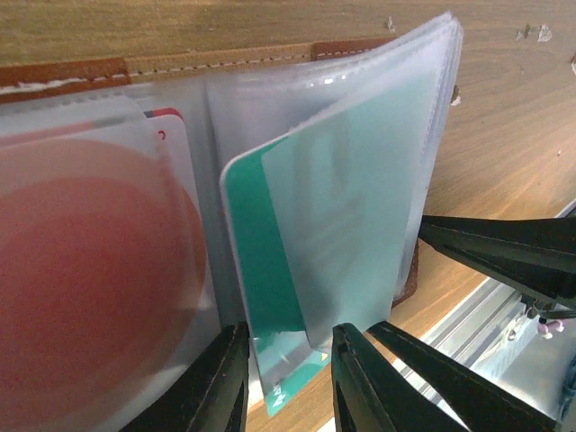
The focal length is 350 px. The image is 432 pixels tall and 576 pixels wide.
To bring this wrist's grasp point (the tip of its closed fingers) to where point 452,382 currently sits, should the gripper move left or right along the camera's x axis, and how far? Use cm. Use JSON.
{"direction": "right", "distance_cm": 4.8}

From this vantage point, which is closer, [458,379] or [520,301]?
[458,379]

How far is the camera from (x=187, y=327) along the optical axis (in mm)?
90

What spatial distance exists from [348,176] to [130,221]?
0.187 feet

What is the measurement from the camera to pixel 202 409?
0.191 ft

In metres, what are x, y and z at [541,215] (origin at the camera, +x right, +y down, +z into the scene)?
(0.195, -0.003, 0.268)

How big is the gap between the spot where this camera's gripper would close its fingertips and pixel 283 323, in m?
0.008

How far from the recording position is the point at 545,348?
1.382 feet

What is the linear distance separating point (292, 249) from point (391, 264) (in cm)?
4.9

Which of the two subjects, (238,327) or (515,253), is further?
(515,253)

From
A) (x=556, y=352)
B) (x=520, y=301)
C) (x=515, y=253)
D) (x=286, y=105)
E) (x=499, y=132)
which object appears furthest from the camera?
(x=556, y=352)

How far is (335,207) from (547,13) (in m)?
0.175

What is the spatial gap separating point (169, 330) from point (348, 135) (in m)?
0.068

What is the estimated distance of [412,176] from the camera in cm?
11.8

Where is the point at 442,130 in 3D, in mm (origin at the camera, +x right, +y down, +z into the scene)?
(61, -35, 139)

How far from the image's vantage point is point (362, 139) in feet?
0.322

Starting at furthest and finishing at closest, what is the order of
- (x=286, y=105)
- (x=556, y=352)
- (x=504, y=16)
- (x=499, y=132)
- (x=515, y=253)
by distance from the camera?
(x=556, y=352) → (x=499, y=132) → (x=504, y=16) → (x=515, y=253) → (x=286, y=105)

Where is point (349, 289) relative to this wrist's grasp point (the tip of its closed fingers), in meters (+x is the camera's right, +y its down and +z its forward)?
(0.020, -0.012, 0.020)

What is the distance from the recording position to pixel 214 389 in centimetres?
6.5

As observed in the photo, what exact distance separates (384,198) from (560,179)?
24.7cm

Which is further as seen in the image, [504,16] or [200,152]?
[504,16]

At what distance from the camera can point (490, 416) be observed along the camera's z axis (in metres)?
0.093

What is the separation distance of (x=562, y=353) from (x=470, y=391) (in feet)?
1.830

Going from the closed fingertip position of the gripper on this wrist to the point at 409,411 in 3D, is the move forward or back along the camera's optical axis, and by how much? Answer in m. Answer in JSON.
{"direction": "back", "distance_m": 0.042}

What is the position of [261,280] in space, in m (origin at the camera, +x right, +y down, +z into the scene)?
(-0.006, 0.016, 0.091)

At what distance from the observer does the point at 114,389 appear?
0.270 feet

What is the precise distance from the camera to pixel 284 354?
108 mm
